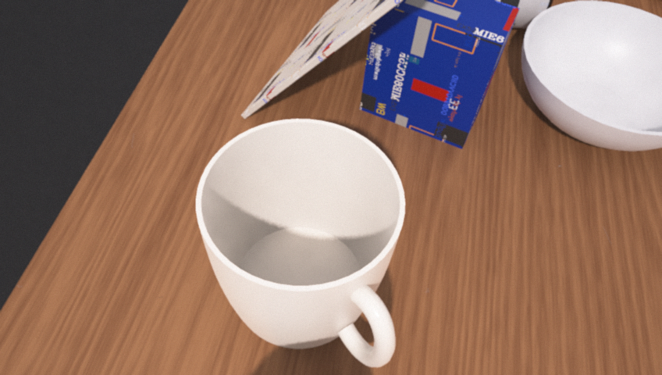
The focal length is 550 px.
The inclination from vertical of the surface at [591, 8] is 9°.
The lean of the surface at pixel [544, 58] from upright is 44°.
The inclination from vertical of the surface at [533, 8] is 2°.
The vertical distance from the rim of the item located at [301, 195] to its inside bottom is 0.092 meters.
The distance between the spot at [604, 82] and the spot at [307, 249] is 0.296 meters.
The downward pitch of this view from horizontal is 54°.
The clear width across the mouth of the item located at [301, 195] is 0.095 meters.
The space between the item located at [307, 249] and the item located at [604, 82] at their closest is 0.162 meters.
